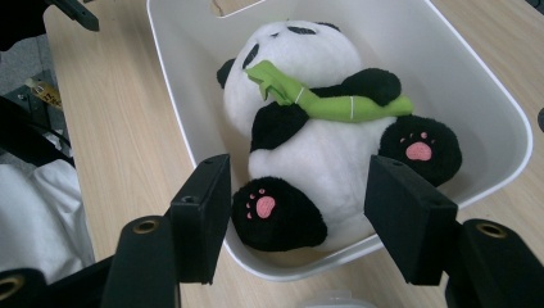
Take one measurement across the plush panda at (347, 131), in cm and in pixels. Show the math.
Actual span ≈ 13.2 cm
Edges: (250, 141), (436, 122)
Span in pixels = √((436 − 250)² + (141 − 122)²) = 187 px
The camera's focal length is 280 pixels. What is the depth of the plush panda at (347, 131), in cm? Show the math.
Distance from the camera = focal length × actual span ÷ span in pixels = 280 × 13.2 ÷ 187 = 19.8 cm
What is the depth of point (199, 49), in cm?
29.5
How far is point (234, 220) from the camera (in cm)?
17.8
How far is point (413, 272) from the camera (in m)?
0.073
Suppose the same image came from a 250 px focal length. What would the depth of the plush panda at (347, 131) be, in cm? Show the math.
Distance from the camera = focal length × actual span ÷ span in pixels = 250 × 13.2 ÷ 187 = 17.6 cm
